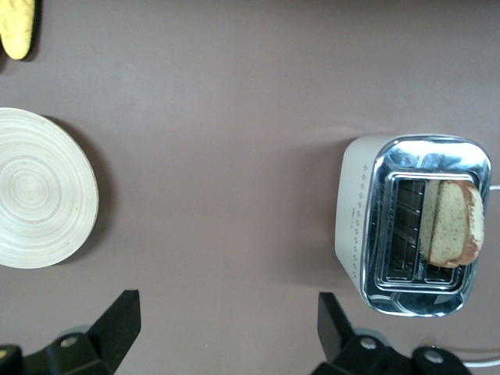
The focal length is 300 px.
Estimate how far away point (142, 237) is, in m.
0.599
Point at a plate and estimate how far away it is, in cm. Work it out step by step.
Position in the image: (49, 195)
Endpoints: (49, 120), (49, 265)
Apparent size = 265 - 120 = 145 px
Physical size: about 27.3 cm
Depth = focal length * physical size / apparent size = 300 * 27.3 / 145 = 56.5 cm
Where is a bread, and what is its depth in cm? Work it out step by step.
Position in the image: (451, 223)
Endpoints: (451, 180), (451, 267)
Apparent size = 267 - 180 = 87 px
Physical size: about 10.6 cm
Depth = focal length * physical size / apparent size = 300 * 10.6 / 87 = 36.6 cm
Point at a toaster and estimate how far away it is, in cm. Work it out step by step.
Position in the image: (387, 171)
Endpoints: (401, 315), (419, 134)
Apparent size = sqrt((419 - 401)^2 + (315 - 134)^2) = 182 px
Physical size: about 24.5 cm
Depth = focal length * physical size / apparent size = 300 * 24.5 / 182 = 40.4 cm
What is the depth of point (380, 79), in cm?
53.5
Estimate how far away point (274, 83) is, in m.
0.542
